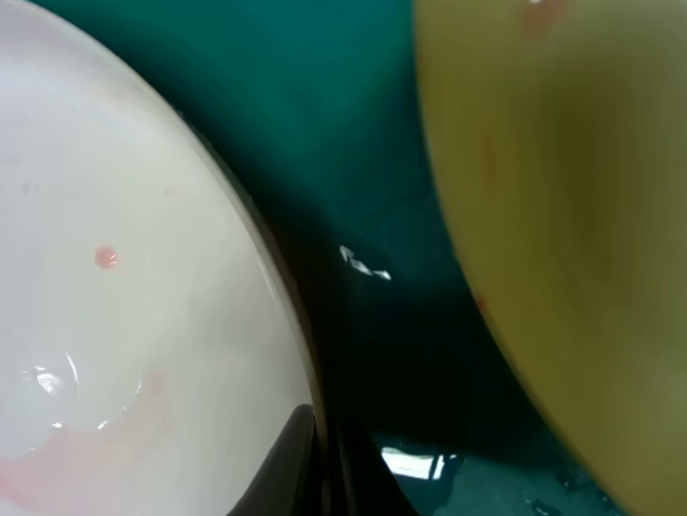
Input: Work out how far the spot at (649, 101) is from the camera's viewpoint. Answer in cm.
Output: approximately 6.8 cm
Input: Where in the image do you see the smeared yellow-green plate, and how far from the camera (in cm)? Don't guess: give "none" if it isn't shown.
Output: (596, 185), 7.5 cm
